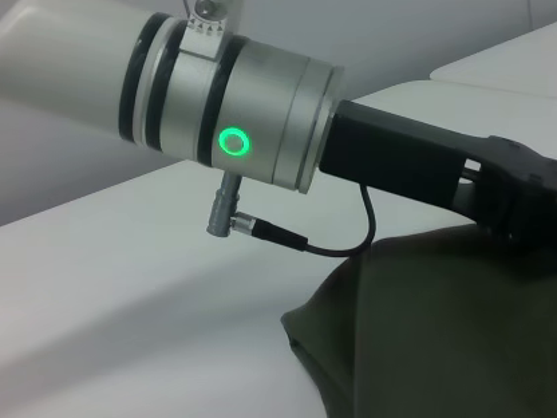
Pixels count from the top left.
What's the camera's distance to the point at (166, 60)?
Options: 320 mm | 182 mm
320 mm

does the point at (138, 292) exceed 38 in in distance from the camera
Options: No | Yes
No

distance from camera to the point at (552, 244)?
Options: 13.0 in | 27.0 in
13.0 in

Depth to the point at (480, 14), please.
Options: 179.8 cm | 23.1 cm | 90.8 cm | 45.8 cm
90.8 cm

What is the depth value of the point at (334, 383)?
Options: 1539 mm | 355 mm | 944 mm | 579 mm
355 mm

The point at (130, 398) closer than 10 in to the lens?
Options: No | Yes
No

